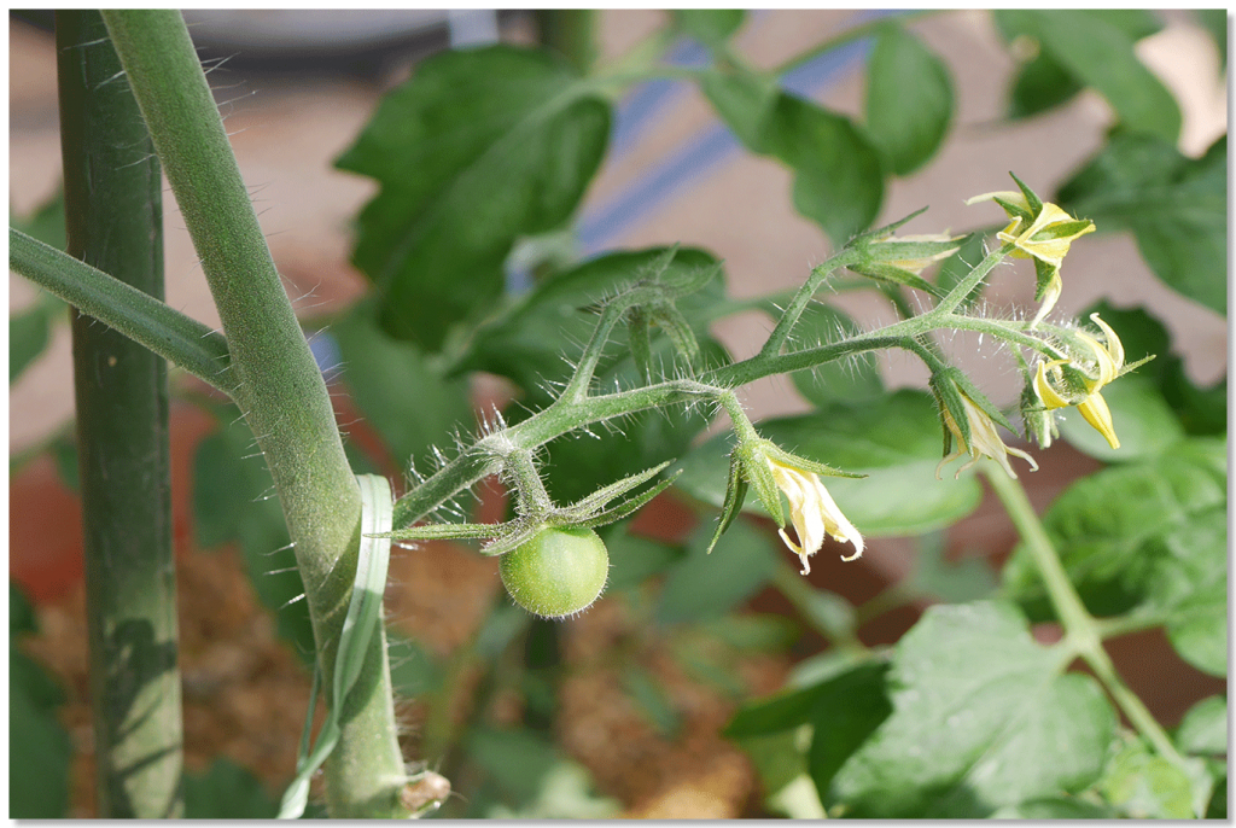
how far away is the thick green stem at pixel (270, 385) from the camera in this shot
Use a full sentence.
The estimated depth of the thick green stem at pixel (270, 385) from the camera is 156mm.
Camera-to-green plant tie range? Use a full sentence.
The depth of the green plant tie is 163mm.
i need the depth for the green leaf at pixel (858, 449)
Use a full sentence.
The green leaf at pixel (858, 449) is at a depth of 229mm.
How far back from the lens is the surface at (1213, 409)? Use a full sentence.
The picture puts the surface at (1213, 409) at a depth of 278mm.
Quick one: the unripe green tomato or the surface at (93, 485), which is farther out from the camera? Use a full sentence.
Of the two, the surface at (93, 485) and the unripe green tomato, the farther is the surface at (93, 485).
